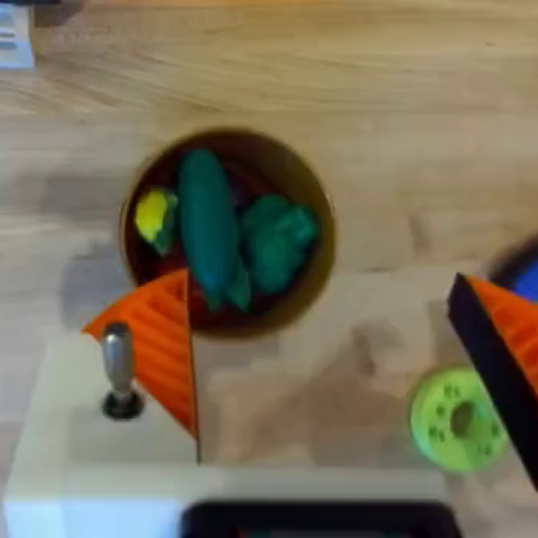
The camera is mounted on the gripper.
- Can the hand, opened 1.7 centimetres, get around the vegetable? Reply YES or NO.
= NO.
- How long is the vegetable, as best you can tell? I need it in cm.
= 10.1
